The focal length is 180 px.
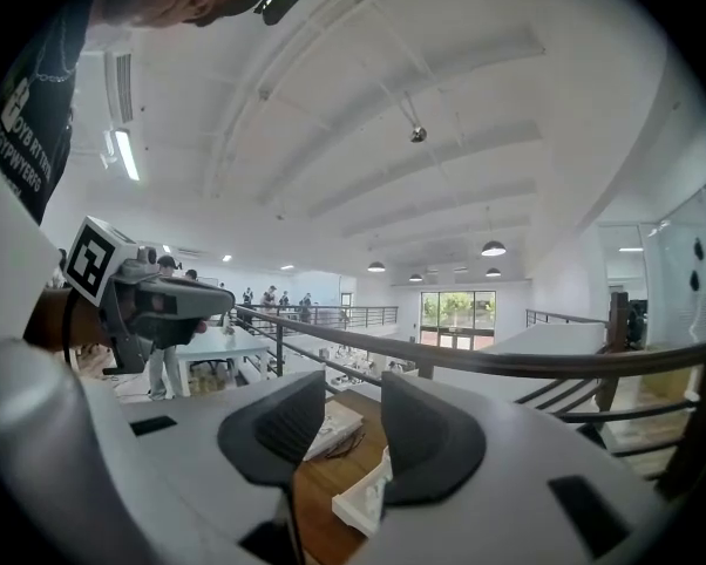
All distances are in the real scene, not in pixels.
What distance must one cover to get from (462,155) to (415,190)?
1.49 metres

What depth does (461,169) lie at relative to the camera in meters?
2.92

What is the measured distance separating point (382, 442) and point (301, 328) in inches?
40.24

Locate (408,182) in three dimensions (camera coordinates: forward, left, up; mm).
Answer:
(3588, -1254, 2254)

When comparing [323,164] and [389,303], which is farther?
[389,303]

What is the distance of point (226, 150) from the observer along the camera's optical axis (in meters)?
2.17

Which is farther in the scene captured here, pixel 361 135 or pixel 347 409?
pixel 361 135

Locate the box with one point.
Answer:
(359, 503)

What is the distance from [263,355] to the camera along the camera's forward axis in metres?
1.55

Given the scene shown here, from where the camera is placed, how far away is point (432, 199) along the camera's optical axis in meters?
4.22

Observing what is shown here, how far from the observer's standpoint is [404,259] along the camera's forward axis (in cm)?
685.2

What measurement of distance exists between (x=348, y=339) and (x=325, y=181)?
12.860 feet

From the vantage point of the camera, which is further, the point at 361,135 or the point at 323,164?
the point at 323,164

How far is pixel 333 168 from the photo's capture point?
3322mm

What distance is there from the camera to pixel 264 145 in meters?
2.47

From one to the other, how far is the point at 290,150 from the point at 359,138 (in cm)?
126.6

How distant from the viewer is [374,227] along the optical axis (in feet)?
18.17

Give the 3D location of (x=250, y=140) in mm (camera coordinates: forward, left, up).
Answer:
(2266, 1725, 2428)
